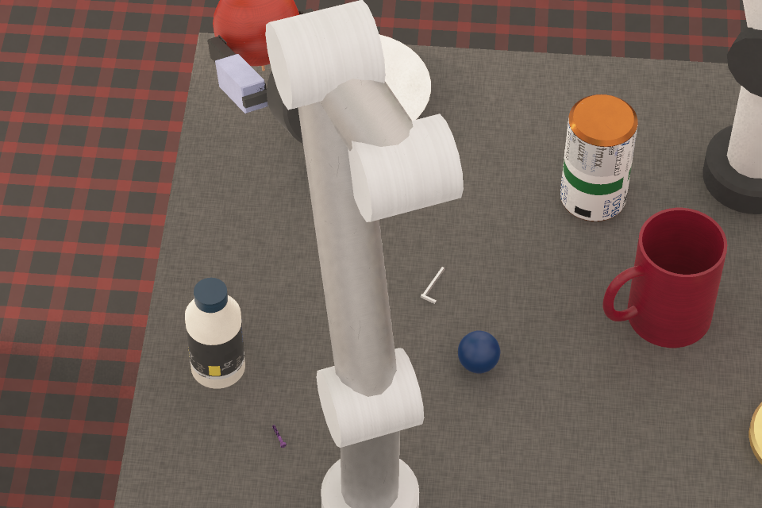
[request] I need to know: is the point at [246, 152] over 9.6 ft from the camera?
[reply] No
[request] I need to know: is the ball seen at [479, 352] over 3 ft from the camera?
[reply] Yes
[request] I need to know: is the point at [263, 72] over 3.2 ft from the camera?
[reply] Yes
